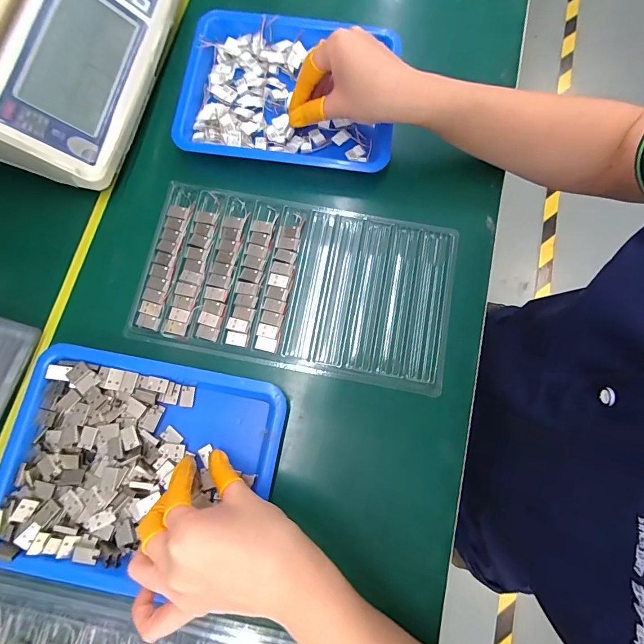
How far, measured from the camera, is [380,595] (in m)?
0.299

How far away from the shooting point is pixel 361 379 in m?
0.334

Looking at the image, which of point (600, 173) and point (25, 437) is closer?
point (25, 437)

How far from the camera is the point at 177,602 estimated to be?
226mm

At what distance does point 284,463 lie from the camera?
0.327 m

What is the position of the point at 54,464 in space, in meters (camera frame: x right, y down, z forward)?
(-0.218, 0.117, 0.297)

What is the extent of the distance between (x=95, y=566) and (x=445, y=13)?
2.176ft

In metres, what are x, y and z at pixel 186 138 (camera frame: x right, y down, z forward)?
(-0.136, -0.183, 0.363)

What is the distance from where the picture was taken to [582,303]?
285mm

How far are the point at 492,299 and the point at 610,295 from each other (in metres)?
0.928

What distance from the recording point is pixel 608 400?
0.701 ft

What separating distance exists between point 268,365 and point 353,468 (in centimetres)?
12.2

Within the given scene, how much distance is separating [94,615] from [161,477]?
0.102m

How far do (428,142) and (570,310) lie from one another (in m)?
0.220

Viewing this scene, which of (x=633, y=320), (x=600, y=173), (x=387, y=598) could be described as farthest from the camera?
(x=600, y=173)

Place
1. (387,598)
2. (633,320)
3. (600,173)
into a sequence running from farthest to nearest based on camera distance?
(600,173), (387,598), (633,320)

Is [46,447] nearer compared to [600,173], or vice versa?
[46,447]

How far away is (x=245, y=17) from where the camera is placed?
0.389 meters

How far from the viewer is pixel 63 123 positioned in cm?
32.6

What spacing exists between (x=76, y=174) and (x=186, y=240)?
0.360ft

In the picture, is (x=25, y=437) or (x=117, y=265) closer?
(x=25, y=437)

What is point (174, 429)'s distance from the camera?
316 mm

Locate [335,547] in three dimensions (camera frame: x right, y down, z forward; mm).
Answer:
(11, 195, 314)
